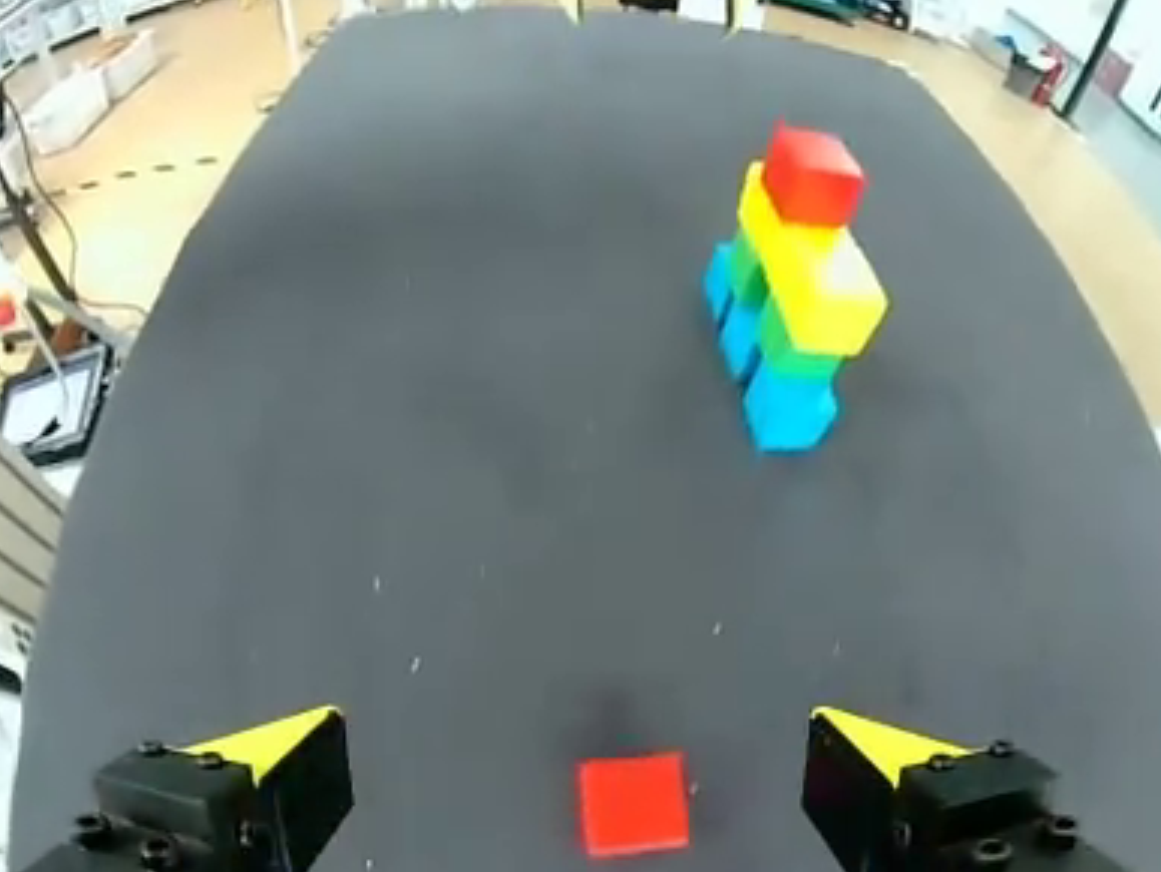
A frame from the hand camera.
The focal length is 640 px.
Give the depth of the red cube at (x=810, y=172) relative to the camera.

I'd estimate 20.6 cm.

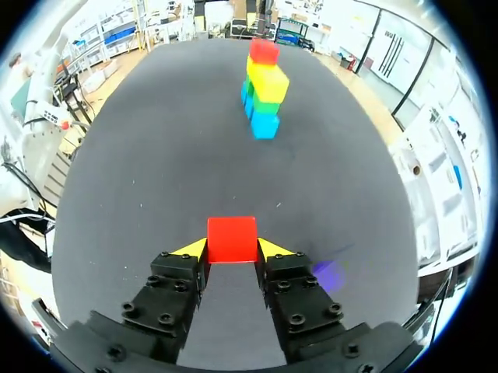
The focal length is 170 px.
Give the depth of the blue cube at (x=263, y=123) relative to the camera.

I'd estimate 21.1 cm.

